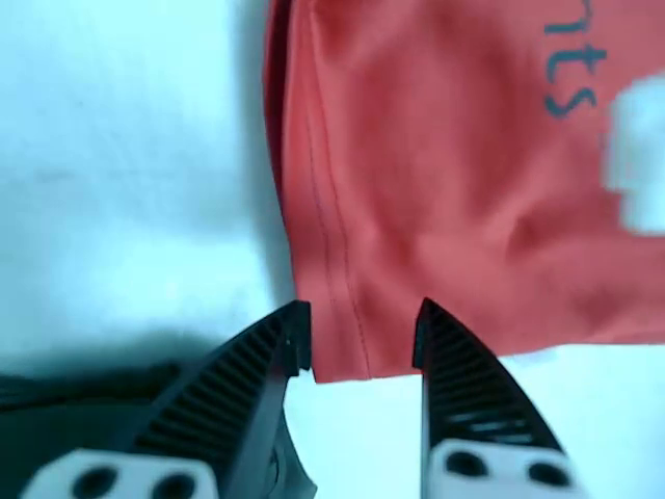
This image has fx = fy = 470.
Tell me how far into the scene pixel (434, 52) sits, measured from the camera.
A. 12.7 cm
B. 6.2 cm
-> A. 12.7 cm
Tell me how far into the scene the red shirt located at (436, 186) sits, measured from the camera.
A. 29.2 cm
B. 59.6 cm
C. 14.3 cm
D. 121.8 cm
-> C. 14.3 cm
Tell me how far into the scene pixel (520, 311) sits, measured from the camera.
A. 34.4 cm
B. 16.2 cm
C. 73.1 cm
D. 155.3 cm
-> B. 16.2 cm
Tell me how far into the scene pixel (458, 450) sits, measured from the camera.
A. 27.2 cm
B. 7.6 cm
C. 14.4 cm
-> B. 7.6 cm
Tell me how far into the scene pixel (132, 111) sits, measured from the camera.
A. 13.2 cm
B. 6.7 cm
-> A. 13.2 cm
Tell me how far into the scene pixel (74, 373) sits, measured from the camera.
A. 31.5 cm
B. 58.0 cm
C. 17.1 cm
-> C. 17.1 cm
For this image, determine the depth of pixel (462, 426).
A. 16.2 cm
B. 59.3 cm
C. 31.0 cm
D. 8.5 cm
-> D. 8.5 cm
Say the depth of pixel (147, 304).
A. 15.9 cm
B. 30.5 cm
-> A. 15.9 cm
